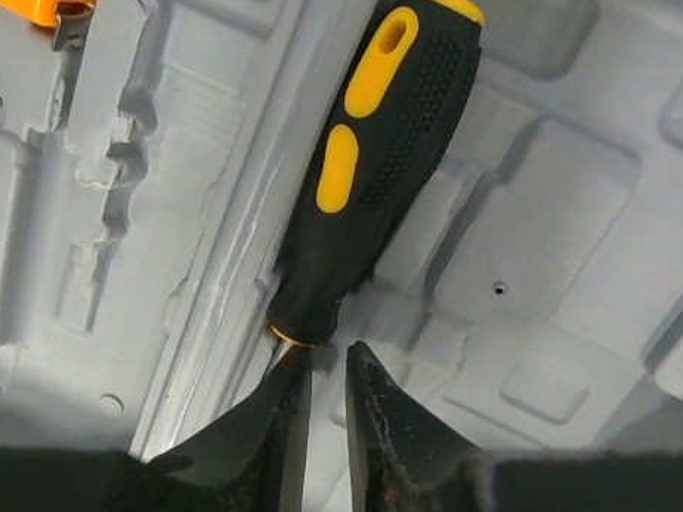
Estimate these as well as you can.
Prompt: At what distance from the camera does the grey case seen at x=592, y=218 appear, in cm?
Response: 12.9

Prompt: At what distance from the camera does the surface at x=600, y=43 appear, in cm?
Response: 12.0

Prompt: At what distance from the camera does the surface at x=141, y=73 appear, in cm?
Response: 13.6

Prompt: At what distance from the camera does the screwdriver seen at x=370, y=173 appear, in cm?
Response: 11.8

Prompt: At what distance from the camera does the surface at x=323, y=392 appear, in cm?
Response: 15.5

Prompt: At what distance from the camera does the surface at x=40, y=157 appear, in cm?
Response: 14.8

